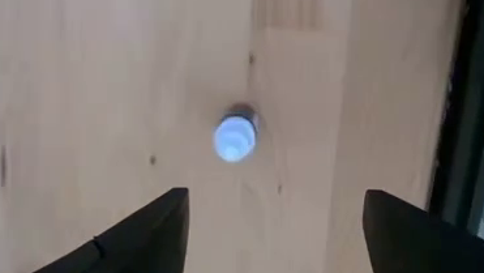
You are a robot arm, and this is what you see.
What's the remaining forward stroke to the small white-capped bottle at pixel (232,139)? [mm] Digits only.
73
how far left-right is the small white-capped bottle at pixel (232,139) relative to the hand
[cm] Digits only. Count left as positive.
1.2
